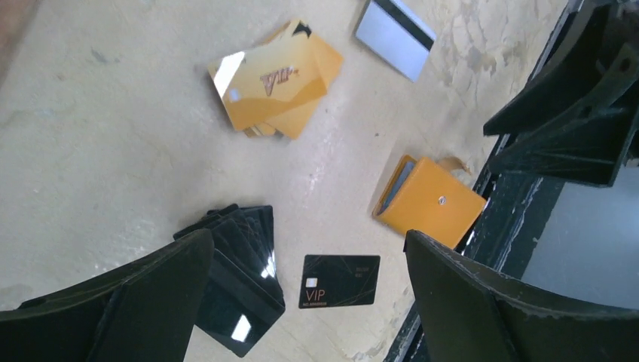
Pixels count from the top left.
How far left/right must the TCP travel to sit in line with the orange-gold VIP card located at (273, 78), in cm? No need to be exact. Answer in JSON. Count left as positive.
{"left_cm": 3}
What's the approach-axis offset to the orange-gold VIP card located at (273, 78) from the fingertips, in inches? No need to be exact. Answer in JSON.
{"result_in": 6}
